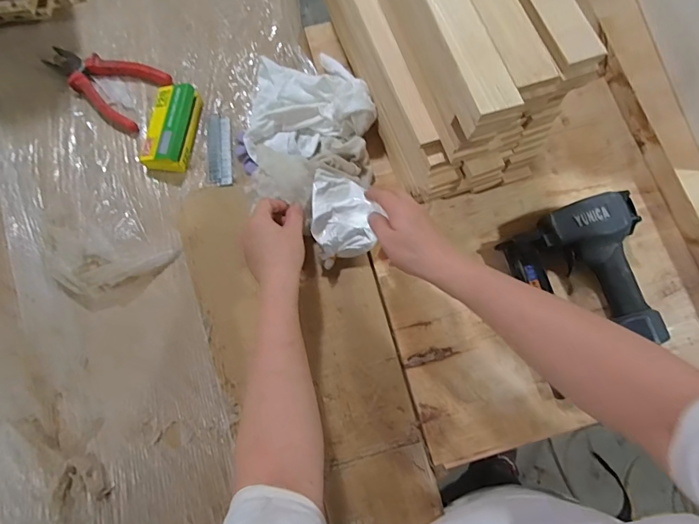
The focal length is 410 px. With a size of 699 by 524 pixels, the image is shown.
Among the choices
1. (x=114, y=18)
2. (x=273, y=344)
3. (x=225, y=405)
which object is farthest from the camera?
(x=114, y=18)

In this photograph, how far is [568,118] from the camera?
2.033ft

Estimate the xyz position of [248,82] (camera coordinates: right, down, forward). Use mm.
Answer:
(-156, -277, 637)

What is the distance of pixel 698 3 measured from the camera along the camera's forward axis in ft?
1.768

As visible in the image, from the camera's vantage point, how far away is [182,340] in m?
0.533

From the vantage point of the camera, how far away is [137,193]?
0.591m

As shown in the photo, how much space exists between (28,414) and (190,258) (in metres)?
0.269

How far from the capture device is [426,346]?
1.751 feet

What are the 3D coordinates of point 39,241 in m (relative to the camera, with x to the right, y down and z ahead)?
(-0.427, -0.028, 0.568)

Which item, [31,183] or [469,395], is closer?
[469,395]

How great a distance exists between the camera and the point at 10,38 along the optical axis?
0.657 m

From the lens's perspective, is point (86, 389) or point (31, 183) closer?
point (86, 389)

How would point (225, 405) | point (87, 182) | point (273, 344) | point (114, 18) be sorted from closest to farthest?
point (273, 344)
point (225, 405)
point (87, 182)
point (114, 18)

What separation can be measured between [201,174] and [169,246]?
116 millimetres

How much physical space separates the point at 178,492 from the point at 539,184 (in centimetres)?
62.3

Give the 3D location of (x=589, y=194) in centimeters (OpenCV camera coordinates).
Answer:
(34.5, -9.7, 59.2)

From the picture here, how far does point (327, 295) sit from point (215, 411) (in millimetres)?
201

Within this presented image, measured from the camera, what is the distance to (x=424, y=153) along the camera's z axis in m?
0.455

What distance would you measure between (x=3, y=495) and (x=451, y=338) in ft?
1.862

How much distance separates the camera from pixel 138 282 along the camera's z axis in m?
0.556

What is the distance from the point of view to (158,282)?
558mm

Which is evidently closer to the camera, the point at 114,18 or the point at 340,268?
the point at 340,268

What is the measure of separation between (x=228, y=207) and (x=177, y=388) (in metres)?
0.252
